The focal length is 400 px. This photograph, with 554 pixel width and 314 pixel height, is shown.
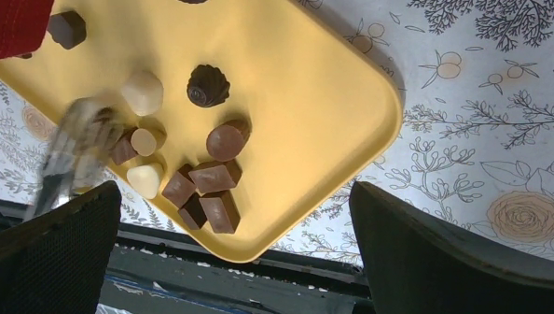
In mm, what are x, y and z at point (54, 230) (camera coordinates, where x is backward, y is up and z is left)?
(-93, -18, 53)

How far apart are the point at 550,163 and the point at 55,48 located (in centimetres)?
34.9

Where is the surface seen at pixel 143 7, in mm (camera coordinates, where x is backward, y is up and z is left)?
(-260, 100, 91)

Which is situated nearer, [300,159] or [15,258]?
[15,258]

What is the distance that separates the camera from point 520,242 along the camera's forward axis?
26.4cm

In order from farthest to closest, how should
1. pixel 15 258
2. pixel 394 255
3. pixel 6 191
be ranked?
pixel 6 191
pixel 394 255
pixel 15 258

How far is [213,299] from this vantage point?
1.380 ft

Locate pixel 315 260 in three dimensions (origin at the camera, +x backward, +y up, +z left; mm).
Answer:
(-343, -85, -31)

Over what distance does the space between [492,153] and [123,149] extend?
0.262 metres

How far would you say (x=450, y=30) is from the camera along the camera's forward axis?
0.211 meters

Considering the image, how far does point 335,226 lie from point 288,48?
0.140 meters

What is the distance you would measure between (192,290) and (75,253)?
34.9 cm

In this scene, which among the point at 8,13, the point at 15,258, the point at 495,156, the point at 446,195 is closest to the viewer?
the point at 15,258

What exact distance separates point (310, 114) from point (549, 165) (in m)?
0.134

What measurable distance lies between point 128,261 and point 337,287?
0.241m

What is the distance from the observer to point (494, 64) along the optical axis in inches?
8.40

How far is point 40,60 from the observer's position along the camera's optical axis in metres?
0.322

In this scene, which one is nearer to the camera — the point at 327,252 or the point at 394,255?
the point at 394,255

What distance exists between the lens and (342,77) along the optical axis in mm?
241

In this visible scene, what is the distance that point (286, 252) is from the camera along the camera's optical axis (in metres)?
0.344

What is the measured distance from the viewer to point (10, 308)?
7.5cm

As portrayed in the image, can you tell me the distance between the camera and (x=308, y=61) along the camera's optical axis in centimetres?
24.3

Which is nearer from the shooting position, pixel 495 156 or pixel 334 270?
pixel 495 156
